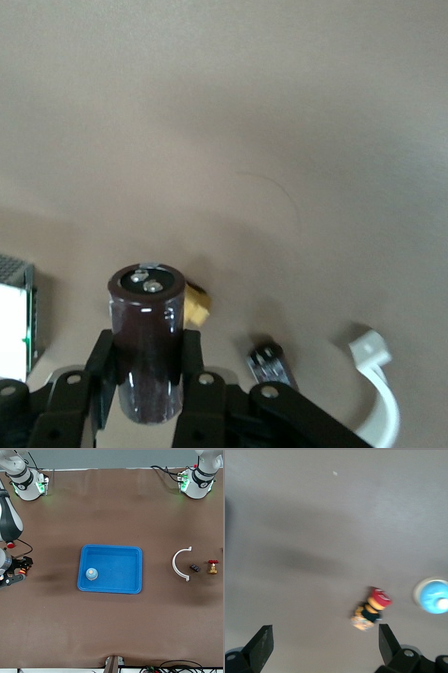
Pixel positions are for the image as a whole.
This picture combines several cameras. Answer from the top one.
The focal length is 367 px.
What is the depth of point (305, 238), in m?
0.27
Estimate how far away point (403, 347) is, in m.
0.29
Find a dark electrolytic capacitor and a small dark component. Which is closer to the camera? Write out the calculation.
Dark electrolytic capacitor: pixel (146, 349), depth: about 13.4 cm
Small dark component: pixel (272, 364), depth: about 28.8 cm
Comparison: 13.4 < 28.8
Closer: dark electrolytic capacitor
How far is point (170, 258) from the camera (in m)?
0.29
